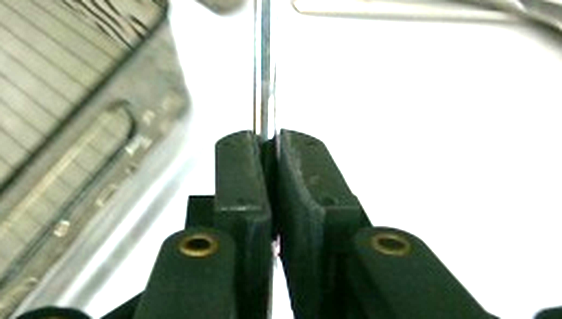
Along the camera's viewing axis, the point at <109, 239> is 0.203 m out.
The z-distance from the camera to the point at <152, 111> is 0.187 m.
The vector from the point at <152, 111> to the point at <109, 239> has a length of 0.062 m.
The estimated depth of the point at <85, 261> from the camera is 0.200 m.
